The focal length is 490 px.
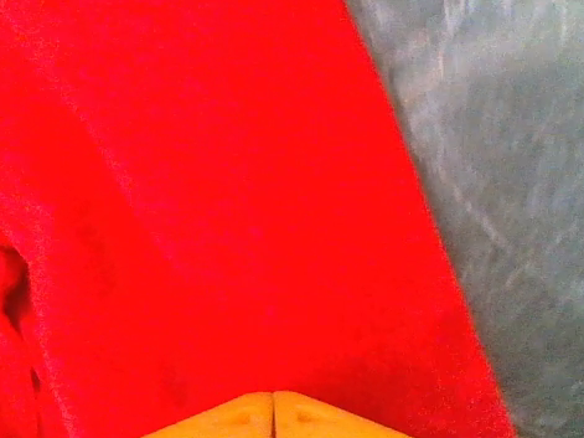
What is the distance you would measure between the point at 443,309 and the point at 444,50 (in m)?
0.043

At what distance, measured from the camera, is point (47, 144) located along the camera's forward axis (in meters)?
0.102

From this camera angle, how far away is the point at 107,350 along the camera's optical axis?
0.098 meters

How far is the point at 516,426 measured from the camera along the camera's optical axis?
8.4 cm

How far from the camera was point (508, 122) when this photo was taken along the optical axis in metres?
0.078

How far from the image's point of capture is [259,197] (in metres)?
0.088

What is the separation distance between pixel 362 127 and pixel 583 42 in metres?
0.034

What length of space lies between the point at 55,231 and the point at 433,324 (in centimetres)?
7.7

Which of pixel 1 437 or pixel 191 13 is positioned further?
pixel 1 437

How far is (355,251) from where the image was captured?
85 millimetres

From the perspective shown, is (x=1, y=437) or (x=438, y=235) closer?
(x=438, y=235)

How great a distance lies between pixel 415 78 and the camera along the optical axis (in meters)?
0.082

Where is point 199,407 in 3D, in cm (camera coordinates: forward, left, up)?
(9.5, 1.9, -3.8)

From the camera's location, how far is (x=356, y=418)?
7.7cm

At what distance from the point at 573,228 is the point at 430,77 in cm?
3.3

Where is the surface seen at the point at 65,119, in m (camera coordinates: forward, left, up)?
(0.101, 0.048, 0.021)

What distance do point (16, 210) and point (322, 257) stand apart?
0.068 meters

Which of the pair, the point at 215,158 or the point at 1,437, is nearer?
the point at 215,158

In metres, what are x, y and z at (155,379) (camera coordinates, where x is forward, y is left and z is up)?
(0.096, 0.028, -0.033)

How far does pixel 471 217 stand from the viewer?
0.270 feet
